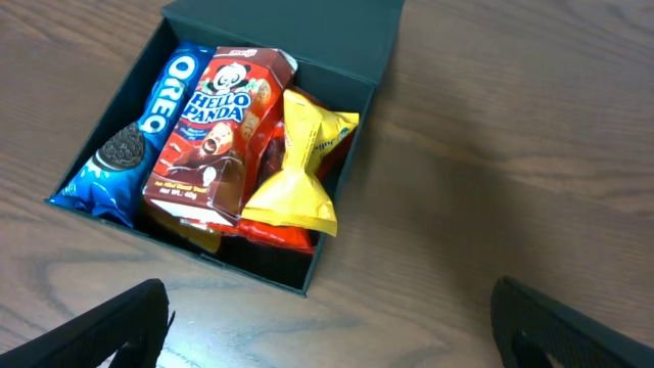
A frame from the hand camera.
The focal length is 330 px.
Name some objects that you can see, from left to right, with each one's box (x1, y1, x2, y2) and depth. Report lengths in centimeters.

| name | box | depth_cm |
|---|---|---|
| blue Oreo packet | [49, 42, 215, 227] | 22.5 |
| dark green box | [53, 0, 404, 295] | 29.8 |
| yellow snack wrapper | [140, 201, 221, 254] | 28.0 |
| red snack packet | [143, 47, 296, 230] | 22.0 |
| red snack packet | [205, 86, 354, 254] | 27.8 |
| yellow snack wrapper | [241, 90, 338, 236] | 22.1 |

